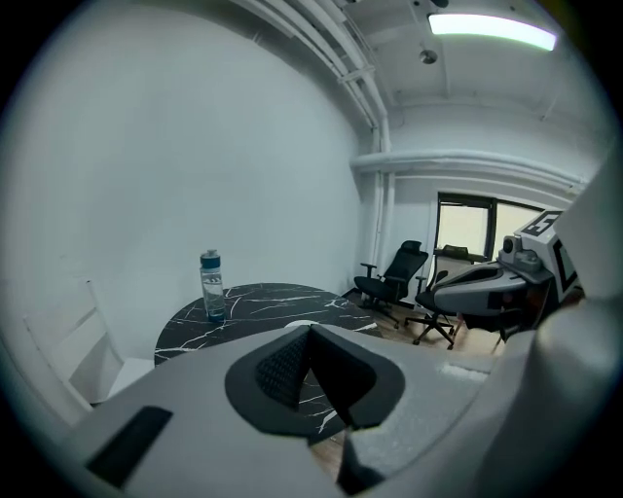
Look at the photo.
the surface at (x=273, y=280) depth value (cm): 110.5
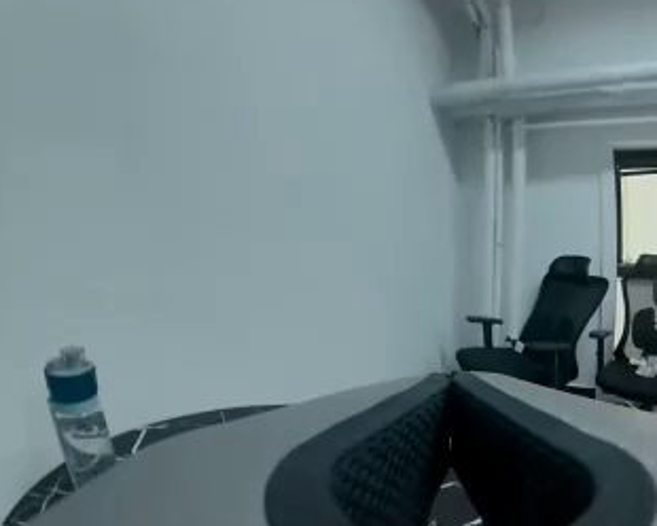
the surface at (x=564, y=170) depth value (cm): 162.6
